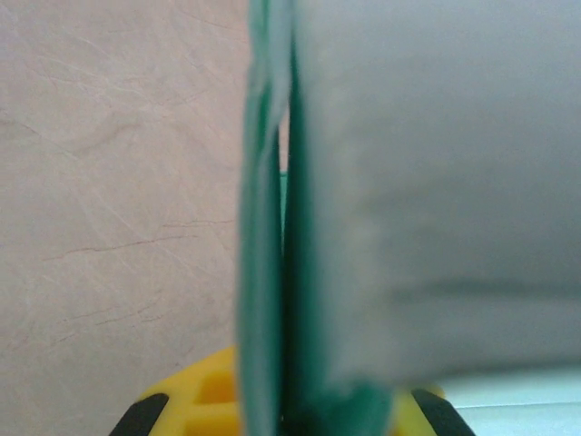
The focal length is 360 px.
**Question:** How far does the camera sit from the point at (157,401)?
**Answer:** 6 cm

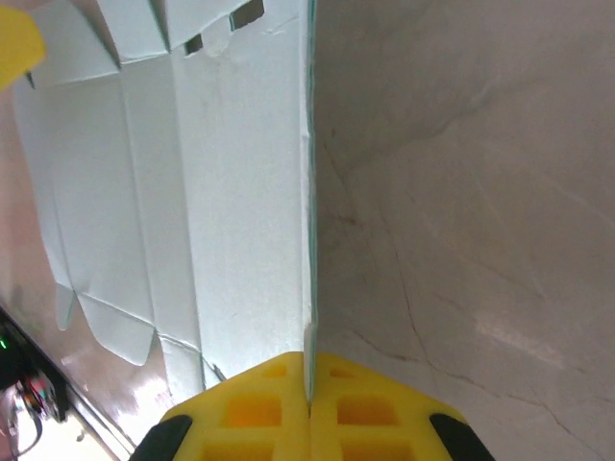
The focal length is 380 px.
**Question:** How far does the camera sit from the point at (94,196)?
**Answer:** 24 cm

